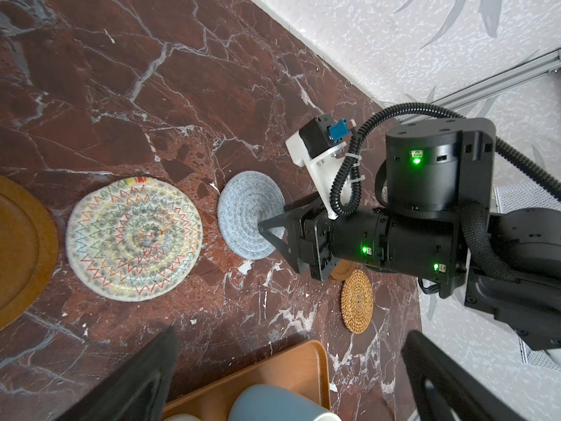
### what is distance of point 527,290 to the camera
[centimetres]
13.8

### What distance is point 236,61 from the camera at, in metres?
0.325

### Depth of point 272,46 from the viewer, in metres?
0.378

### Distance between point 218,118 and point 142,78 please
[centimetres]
8.3

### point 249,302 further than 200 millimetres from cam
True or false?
True

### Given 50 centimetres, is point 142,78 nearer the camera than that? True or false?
True

